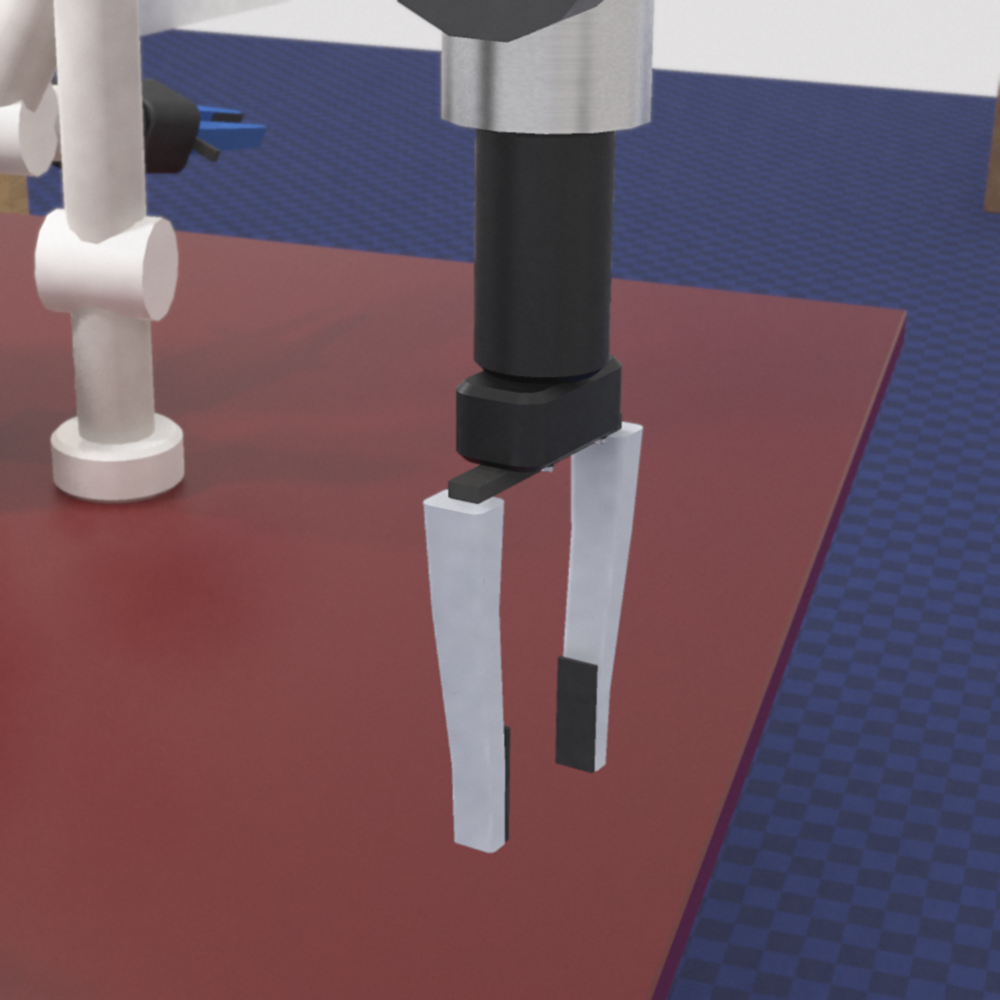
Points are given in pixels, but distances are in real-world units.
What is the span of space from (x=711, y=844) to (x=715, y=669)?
0.548 ft

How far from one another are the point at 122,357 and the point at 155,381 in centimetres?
23.0

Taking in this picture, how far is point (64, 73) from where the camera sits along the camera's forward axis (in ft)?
4.143

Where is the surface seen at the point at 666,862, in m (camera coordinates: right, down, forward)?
(0.078, 0.170, 0.981)

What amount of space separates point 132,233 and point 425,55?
4547mm

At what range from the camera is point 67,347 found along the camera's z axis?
5.316ft

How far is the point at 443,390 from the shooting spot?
155.2 cm

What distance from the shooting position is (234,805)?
1.018 meters

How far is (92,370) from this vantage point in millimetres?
1329

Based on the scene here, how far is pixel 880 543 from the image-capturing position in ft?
9.273

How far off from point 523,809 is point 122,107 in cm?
52.0

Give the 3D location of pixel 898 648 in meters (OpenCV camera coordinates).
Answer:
(0.484, 0.181, 2.544)

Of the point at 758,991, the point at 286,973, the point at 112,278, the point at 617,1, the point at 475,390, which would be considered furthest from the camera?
the point at 758,991

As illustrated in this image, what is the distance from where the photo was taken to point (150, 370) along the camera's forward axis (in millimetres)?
1350

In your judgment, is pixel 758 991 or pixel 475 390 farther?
pixel 758 991

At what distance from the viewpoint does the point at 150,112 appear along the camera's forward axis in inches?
56.36

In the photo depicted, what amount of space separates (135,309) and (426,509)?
71.9 centimetres

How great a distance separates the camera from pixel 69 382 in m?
1.550

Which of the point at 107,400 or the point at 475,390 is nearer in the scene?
the point at 475,390

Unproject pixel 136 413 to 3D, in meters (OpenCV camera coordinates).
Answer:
(-0.234, -0.056, 1.345)

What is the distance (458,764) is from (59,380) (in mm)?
959

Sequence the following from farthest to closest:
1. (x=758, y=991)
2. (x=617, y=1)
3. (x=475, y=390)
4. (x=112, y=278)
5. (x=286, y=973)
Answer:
(x=758, y=991) > (x=112, y=278) > (x=286, y=973) > (x=475, y=390) > (x=617, y=1)
